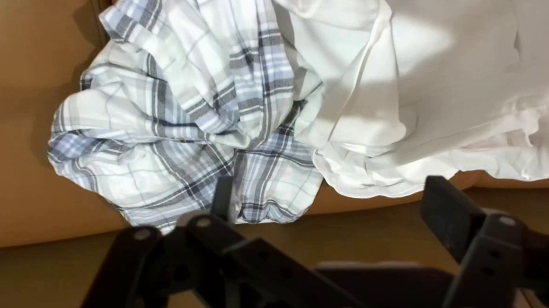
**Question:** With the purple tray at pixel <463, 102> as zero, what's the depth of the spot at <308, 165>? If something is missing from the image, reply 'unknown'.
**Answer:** unknown

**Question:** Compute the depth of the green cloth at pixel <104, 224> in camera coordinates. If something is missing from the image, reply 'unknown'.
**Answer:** unknown

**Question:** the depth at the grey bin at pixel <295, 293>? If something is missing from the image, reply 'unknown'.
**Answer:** unknown

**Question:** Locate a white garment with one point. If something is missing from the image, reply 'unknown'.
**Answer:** <457, 88>

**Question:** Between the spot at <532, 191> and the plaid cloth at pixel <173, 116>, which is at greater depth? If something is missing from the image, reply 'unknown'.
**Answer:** The more distant is the spot at <532, 191>.

